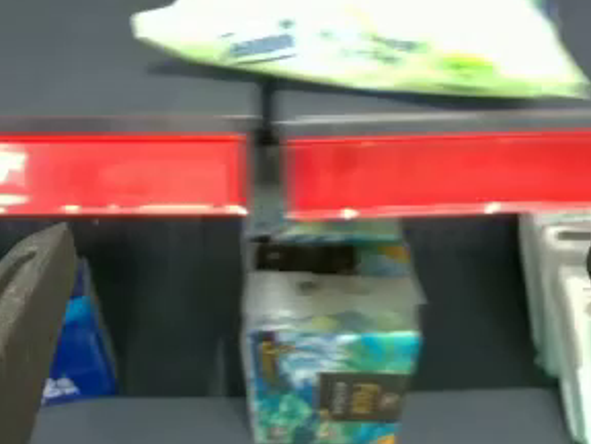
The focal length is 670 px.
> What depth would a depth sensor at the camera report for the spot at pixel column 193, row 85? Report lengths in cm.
34.8cm
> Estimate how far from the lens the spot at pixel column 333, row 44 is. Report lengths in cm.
32.8cm
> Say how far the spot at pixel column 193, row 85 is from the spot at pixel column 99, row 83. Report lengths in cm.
4.9cm
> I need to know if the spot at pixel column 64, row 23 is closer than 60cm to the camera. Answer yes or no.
yes
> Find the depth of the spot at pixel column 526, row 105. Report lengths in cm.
33.5cm
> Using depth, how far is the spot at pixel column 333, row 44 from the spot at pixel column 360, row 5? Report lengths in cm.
2.1cm
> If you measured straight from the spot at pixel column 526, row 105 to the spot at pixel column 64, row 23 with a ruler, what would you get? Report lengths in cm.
25.7cm
